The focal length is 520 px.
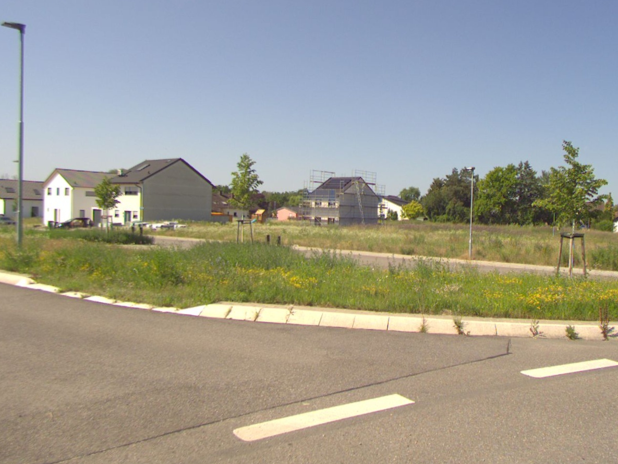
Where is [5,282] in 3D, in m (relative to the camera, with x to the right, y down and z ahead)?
(-6.73, 1.08, 12.22)

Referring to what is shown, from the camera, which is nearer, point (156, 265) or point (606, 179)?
point (156, 265)

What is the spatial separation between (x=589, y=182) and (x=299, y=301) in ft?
35.6

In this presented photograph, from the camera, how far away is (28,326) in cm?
726

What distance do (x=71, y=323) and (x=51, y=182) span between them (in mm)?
79951

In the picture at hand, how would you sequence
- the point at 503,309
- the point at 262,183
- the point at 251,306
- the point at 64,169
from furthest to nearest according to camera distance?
the point at 64,169
the point at 262,183
the point at 251,306
the point at 503,309

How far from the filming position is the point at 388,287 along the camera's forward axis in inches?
315

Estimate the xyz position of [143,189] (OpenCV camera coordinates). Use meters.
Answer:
(-19.78, -4.94, 64.48)

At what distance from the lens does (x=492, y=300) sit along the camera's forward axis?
26.2 ft

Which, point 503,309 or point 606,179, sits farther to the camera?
point 606,179

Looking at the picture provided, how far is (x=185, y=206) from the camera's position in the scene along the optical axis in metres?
68.8

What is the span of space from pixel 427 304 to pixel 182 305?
13.3ft

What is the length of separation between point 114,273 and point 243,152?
13.7m

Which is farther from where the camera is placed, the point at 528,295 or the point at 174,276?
the point at 174,276

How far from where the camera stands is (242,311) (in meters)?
8.13

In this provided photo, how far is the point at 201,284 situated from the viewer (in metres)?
9.79

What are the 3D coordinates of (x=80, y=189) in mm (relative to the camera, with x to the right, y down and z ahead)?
(-31806, -5784, 75738)

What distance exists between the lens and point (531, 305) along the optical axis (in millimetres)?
7725

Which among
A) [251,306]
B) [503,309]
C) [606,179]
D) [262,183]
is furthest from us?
[262,183]

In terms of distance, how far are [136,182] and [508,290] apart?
200ft

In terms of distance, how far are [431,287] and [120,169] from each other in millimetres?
65986

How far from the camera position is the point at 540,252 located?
2705 centimetres

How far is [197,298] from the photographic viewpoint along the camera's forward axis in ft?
29.9
